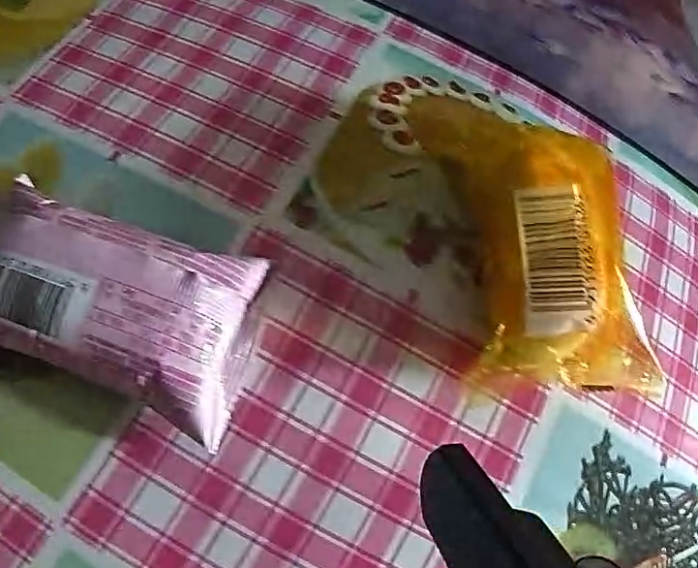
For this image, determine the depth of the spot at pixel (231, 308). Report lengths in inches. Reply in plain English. Roughly 6.7 inches from the viewpoint.
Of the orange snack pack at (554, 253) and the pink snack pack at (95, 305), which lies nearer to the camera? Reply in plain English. The pink snack pack is nearer the lens.
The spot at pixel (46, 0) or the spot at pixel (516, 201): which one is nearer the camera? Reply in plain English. The spot at pixel (516, 201) sits closer.
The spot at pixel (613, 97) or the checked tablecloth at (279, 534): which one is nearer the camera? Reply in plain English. the checked tablecloth at (279, 534)
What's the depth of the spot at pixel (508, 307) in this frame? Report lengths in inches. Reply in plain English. 7.1 inches.
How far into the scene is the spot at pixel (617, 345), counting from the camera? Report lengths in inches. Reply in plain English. It's roughly 7.0 inches from the lens.
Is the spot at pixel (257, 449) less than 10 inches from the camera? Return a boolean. true
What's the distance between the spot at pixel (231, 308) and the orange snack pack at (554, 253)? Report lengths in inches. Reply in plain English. About 3.9 inches.
